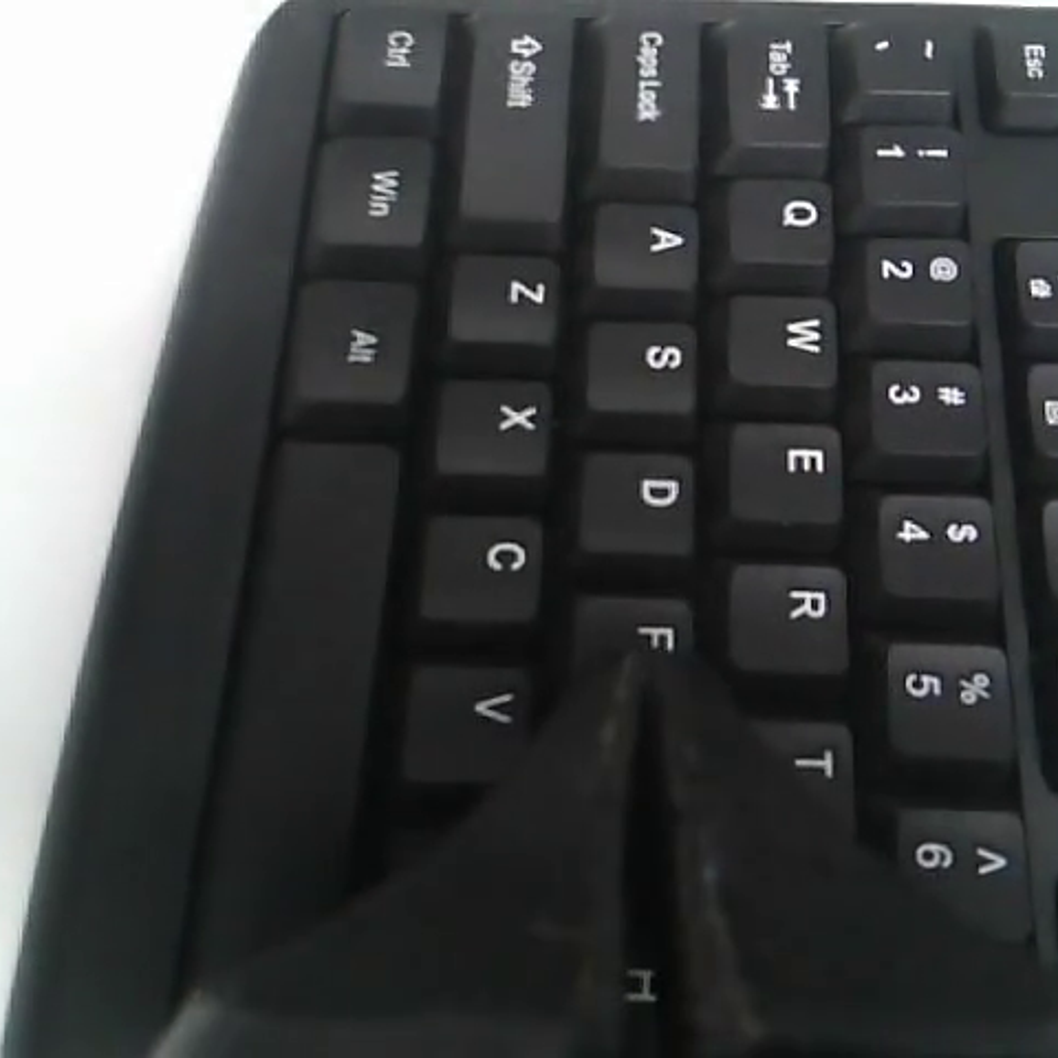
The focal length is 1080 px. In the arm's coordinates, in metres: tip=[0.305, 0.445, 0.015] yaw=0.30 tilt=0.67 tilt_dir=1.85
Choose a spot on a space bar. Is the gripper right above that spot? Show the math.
Space bar: at (272, 869)
Where the gripper would land: (641, 792)
Error right in the picture ≈ -0.042 m
Error up in the picture ≈ -0.009 m
Picture right, in the arm's axes = (cos(yaw), sin(yaw)) = (cos(0.30), sin(0.30)) = (0.955, 0.296)
Picture up, in the arm's axes = (-sin(yaw), cos(yaw)) = (-0.296, 0.955)
Move = error right × picture right + error up × picture up = -0.042 × (0.955, 0.296) + (-0.009) × (-0.296, 0.955) = (-0.037, -0.021) m
New position = tip + move = (0.305, 0.445) + (-0.037, -0.021) = (0.268, 0.424) m
Length of the move = √((-0.037)² + (-0.021)²) = 0.043 m
Lined up (within 0.02 m)? 0.043 ≥ 0.02, so no
